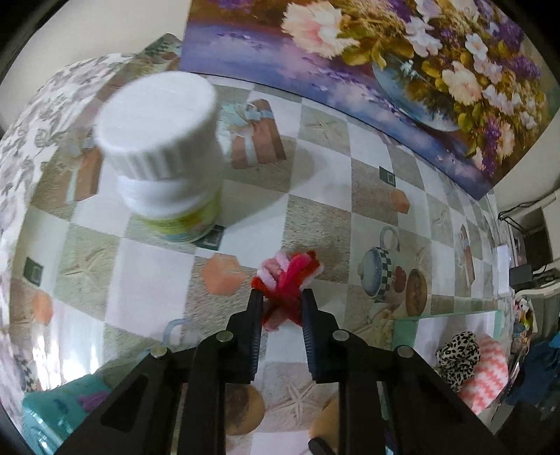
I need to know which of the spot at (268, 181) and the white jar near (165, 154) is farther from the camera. The spot at (268, 181)
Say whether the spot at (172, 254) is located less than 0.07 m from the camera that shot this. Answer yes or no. No
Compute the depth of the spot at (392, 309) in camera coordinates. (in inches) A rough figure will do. 7 in
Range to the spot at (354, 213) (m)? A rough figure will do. 0.19 m
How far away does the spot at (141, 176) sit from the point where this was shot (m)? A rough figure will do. 0.06 m
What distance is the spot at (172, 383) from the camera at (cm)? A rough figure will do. 6 cm
